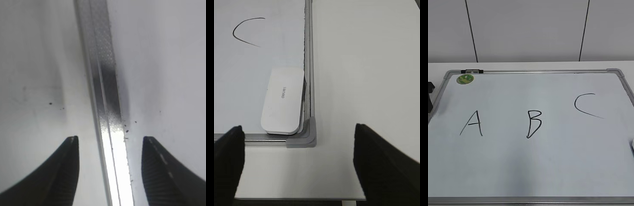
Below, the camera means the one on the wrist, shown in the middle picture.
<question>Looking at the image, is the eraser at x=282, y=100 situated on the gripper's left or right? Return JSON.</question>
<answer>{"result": "left"}</answer>
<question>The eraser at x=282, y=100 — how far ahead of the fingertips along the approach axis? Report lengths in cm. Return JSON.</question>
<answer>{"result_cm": 20.3}</answer>
